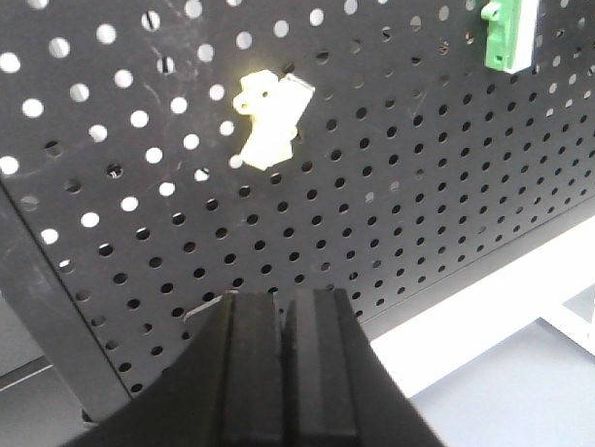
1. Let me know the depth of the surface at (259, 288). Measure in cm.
25.0 centimetres
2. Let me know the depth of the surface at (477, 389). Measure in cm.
120.6 centimetres
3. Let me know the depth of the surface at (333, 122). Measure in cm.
22.3 centimetres
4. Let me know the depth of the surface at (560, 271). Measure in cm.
35.2 centimetres
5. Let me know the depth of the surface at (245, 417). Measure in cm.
7.2 centimetres
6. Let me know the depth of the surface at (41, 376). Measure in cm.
25.3 centimetres
